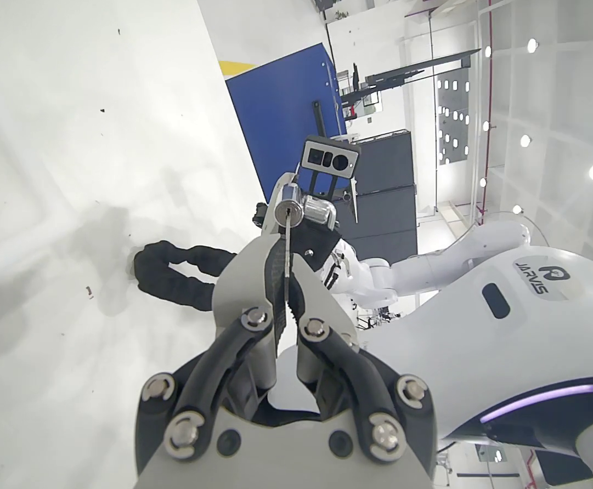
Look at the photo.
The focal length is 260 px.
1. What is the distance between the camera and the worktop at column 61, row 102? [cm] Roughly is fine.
Looks like 23 centimetres.
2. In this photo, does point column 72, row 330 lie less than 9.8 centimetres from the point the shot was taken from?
no
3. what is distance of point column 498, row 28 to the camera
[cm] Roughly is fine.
Estimated at 489 centimetres.
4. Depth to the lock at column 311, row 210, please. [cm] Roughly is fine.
It's roughly 20 centimetres from the lens.
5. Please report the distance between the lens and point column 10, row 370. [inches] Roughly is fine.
About 6 inches.
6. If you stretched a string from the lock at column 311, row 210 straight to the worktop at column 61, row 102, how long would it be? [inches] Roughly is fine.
roughly 10 inches
